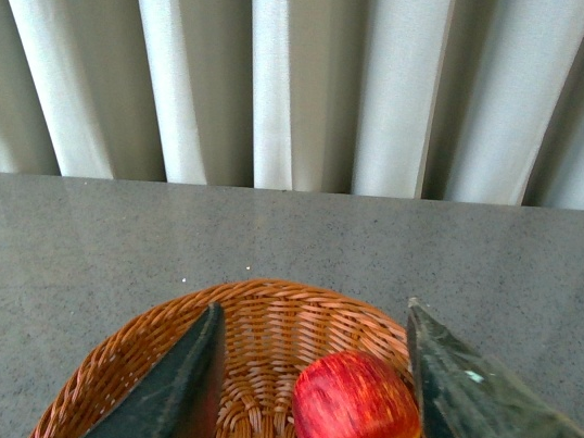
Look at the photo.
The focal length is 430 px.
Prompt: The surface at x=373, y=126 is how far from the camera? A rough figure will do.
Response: 0.53 m.

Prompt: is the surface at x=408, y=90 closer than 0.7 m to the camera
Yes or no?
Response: Yes.

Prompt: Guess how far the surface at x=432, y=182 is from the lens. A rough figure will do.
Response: 0.59 m.

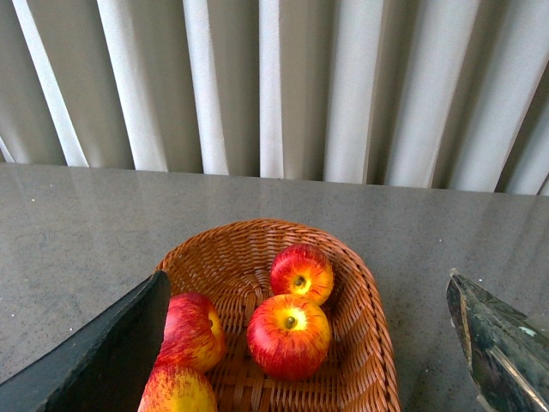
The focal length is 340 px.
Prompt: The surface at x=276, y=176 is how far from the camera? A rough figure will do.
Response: 0.69 m.

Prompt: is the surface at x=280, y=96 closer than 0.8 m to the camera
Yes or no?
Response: Yes.

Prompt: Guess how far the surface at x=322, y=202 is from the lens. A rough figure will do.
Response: 0.62 m.

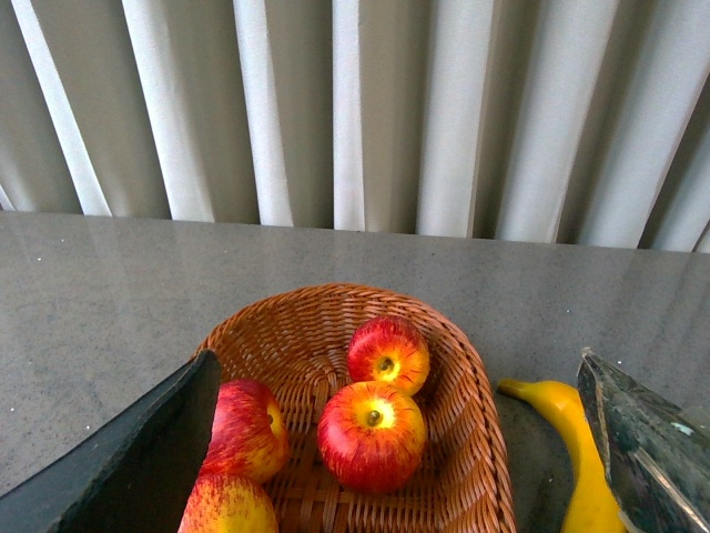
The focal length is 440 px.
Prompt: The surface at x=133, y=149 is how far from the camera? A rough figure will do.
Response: 0.68 m.

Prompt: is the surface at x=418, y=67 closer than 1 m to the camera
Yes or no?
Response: Yes.

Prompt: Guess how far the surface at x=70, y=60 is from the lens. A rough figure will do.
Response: 0.58 m.

